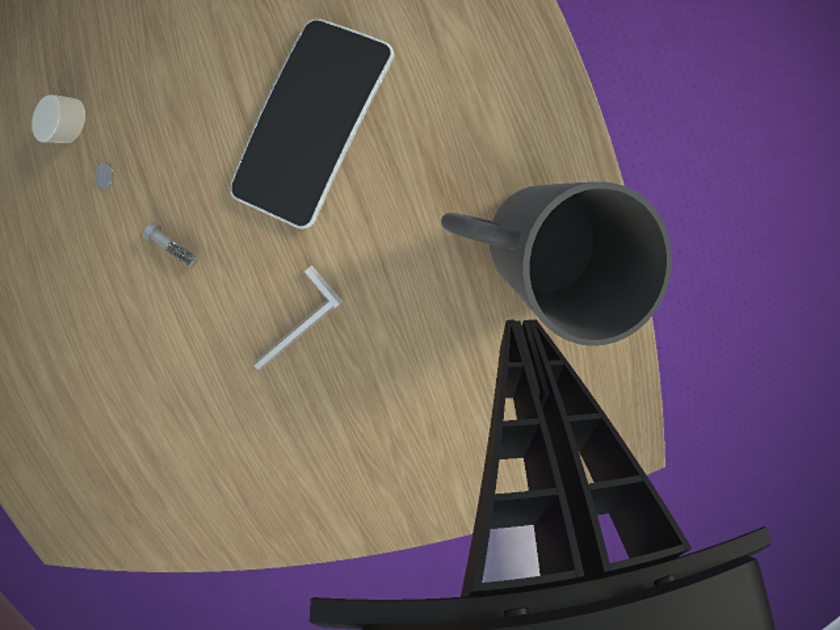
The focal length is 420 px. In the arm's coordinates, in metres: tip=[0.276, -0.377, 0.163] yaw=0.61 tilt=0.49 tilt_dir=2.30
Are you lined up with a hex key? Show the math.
Hex key: pixel (306, 322)
Where the gripper would land: (469, 259)
Gap right in the picture ~ -0.114 m
Gap up in the picture ~ -0.043 m
Picture right, in the arm's axes = (cos(yaw), sin(yaw)) = (cos(0.61), sin(0.61)) = (0.820, 0.573)
Picture up, in the arm's axes = (-sin(yaw), cos(yaw)) = (-0.573, 0.820)
Move = gap right * picture right + gap up * picture up = -0.114 * (0.820, 0.573) + (-0.043) * (-0.573, 0.820) = (-0.069, -0.101) m
Target = tip + move = (0.276, -0.377) + (-0.069, -0.101) = (0.207, -0.478) m
Distance to move = sqrt((-0.069)**2 + (-0.101)**2) = 0.122 m
Lined up (within 0.02 m)? 0.122 >= 0.02, so no
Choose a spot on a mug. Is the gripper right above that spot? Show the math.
Mug: pixel (578, 256)
Where the gripper would land: (469, 259)
Gap right in the picture ~ 0.077 m
Gap up in the picture ~ 0.004 m
Picture right, in the arm's axes = (cos(yaw), sin(yaw)) = (cos(0.61), sin(0.61)) = (0.820, 0.573)
Picture up, in the arm's axes = (-sin(yaw), cos(yaw)) = (-0.573, 0.820)
Move = gap right * picture right + gap up * picture up = 0.077 * (0.820, 0.573) + 0.004 * (-0.573, 0.820) = (0.061, 0.047) m
Target = tip + move = (0.276, -0.377) + (0.061, 0.047) = (0.337, -0.330) m
Distance to move = sqrt(0.061**2 + 0.047**2) = 0.077 m
Lined up (within 0.02 m)? 0.077 >= 0.02, so no
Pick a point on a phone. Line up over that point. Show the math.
Phone: pixel (310, 121)
Where the gripper would land: (469, 259)
Gap right in the picture ~ -0.106 m
Gap up in the picture ~ 0.097 m
Picture right, in the arm's axes = (cos(yaw), sin(yaw)) = (cos(0.61), sin(0.61)) = (0.820, 0.573)
Picture up, in the arm's axes = (-sin(yaw), cos(yaw)) = (-0.573, 0.820)
Move = gap right * picture right + gap up * picture up = -0.106 * (0.820, 0.573) + 0.097 * (-0.573, 0.820) = (-0.143, 0.019) m
Target = tip + move = (0.276, -0.377) + (-0.143, 0.019) = (0.133, -0.358) m
Distance to move = sqrt((-0.143)**2 + 0.019**2) = 0.144 m
Lined up to begin with (within 0.02 m)? 0.144 >= 0.02, so no
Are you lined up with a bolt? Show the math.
Bolt: pixel (168, 244)
Where the gripper would land: (469, 259)
Gap right in the picture ~ -0.222 m
Gap up in the picture ~ 0.018 m
Picture right, in the arm's axes = (cos(yaw), sin(yaw)) = (cos(0.61), sin(0.61)) = (0.820, 0.573)
Picture up, in the arm's axes = (-sin(yaw), cos(yaw)) = (-0.573, 0.820)
Move = gap right * picture right + gap up * picture up = -0.222 * (0.820, 0.573) + 0.018 * (-0.573, 0.820) = (-0.192, -0.112) m
Target = tip + move = (0.276, -0.377) + (-0.192, -0.112) = (0.084, -0.489) m
Distance to move = sqrt((-0.192)**2 + (-0.112)**2) = 0.222 m
Lined up (within 0.02 m)? 0.222 >= 0.02, so no
